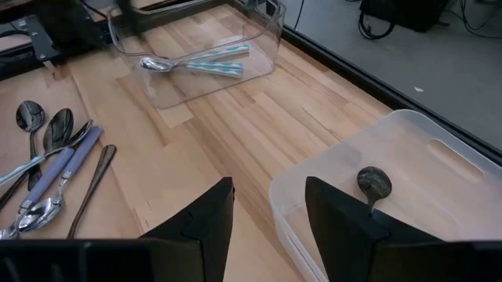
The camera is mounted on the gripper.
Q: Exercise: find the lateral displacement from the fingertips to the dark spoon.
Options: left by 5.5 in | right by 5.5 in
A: right by 5.5 in
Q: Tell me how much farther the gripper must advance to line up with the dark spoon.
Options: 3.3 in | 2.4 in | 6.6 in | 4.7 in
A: 6.6 in
